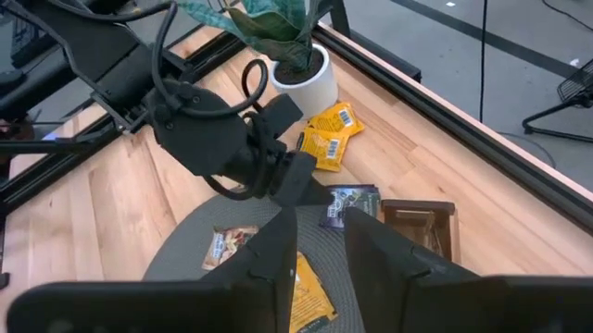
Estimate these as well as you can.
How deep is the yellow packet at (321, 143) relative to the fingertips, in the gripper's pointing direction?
About 330 millimetres.

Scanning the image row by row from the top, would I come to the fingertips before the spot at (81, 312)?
Yes.

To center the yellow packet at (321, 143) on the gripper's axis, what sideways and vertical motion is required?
30 millimetres right and 66 millimetres down.

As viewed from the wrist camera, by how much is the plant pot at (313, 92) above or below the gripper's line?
4 millimetres up.

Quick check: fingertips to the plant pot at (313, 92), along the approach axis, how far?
About 358 millimetres.

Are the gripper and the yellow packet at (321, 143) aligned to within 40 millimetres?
No.

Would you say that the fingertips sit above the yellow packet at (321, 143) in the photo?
No.

